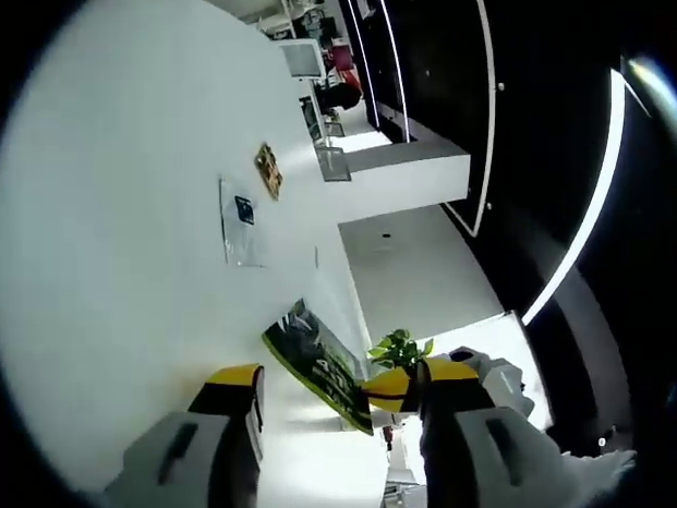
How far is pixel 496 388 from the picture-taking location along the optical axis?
153mm

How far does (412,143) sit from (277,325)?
3.469 m

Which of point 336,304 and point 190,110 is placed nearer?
point 190,110

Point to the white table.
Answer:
(132, 245)

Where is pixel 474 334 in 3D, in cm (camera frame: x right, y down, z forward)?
(171.5, 100.5, 241.8)

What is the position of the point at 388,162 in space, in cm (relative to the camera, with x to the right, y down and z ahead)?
(62.1, -113.8, 268.1)

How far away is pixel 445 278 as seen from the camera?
2.985 meters

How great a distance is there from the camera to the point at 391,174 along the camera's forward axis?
272.1 centimetres

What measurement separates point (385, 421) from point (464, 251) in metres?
3.545

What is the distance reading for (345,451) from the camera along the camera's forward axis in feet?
0.849

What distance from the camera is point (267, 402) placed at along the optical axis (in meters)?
0.134

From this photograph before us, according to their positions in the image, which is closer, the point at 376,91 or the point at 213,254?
the point at 213,254

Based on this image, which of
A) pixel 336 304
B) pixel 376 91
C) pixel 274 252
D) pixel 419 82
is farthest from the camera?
pixel 376 91

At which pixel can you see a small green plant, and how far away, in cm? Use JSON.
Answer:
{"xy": [397, 350], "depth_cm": 103.6}

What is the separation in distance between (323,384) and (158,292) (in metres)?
0.130

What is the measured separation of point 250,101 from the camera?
22.5 cm

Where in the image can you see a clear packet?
[240, 221]

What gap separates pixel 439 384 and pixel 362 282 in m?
3.120

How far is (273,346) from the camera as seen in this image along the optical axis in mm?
150

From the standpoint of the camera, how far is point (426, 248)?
339.7 cm
